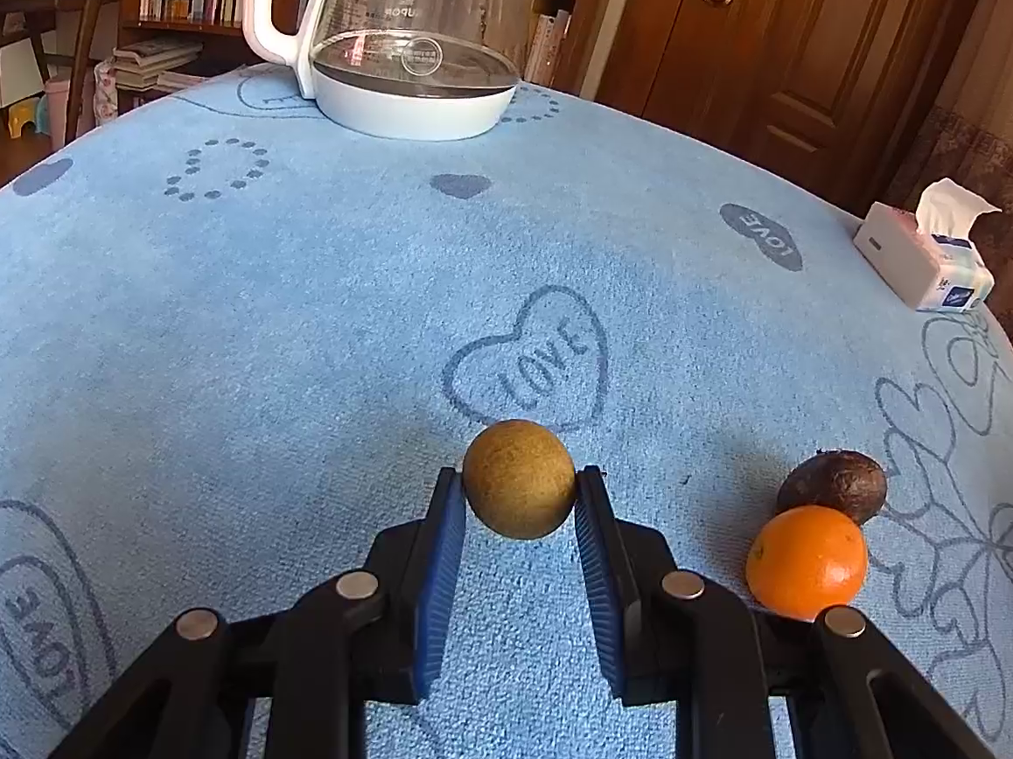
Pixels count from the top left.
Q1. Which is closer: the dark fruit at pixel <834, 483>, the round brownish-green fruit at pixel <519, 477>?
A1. round brownish-green fruit

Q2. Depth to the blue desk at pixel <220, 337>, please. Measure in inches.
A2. 6.6

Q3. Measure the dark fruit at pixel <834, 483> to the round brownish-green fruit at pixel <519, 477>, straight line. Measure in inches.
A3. 4.4

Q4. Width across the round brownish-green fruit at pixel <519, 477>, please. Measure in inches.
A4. 1.0

